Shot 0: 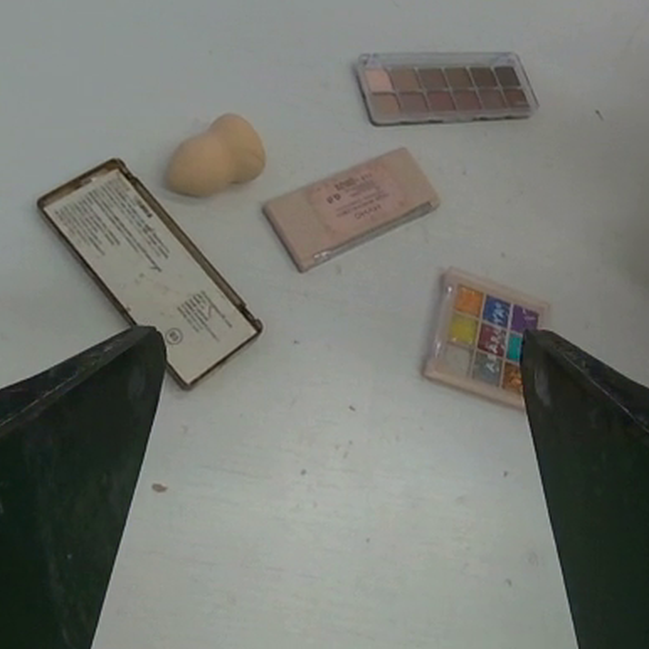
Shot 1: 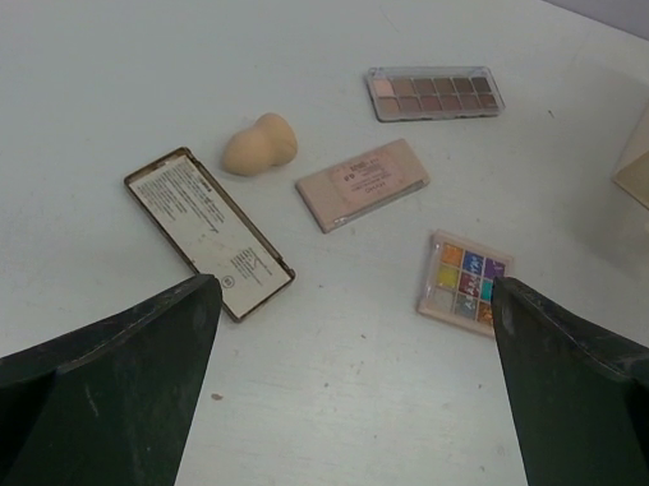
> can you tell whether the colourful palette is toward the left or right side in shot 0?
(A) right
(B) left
(A) right
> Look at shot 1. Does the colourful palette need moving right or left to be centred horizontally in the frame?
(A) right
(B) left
(B) left
